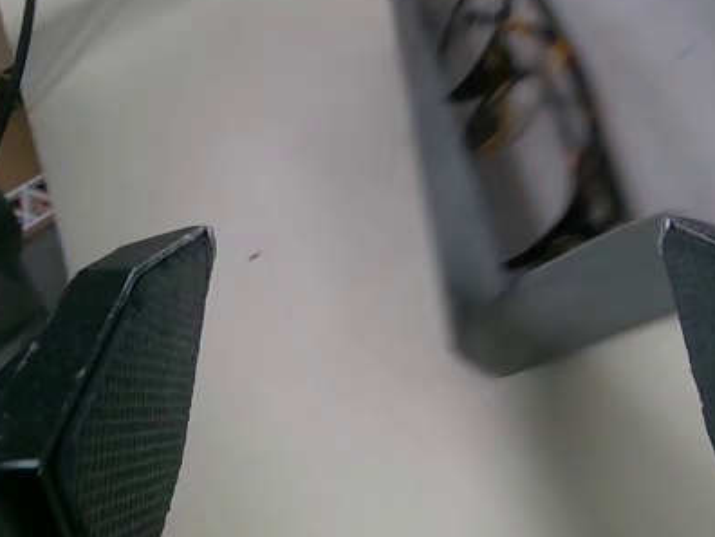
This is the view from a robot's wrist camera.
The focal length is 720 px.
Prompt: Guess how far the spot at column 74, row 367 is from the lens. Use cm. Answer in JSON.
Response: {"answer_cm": 6.4}

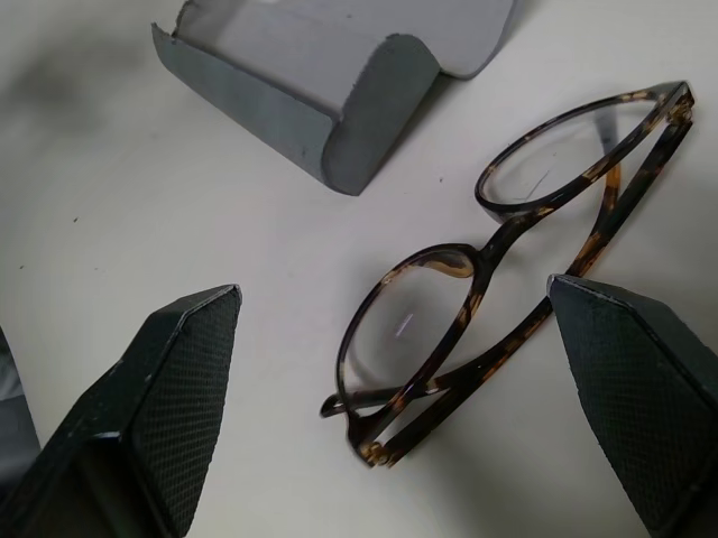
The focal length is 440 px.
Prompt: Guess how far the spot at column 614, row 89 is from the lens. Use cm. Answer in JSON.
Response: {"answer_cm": 14.2}

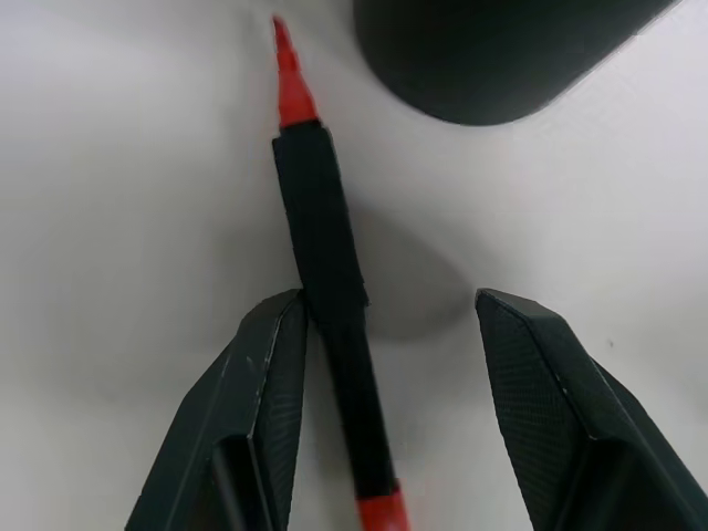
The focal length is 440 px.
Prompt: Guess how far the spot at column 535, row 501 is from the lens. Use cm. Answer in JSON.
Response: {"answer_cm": 7.3}

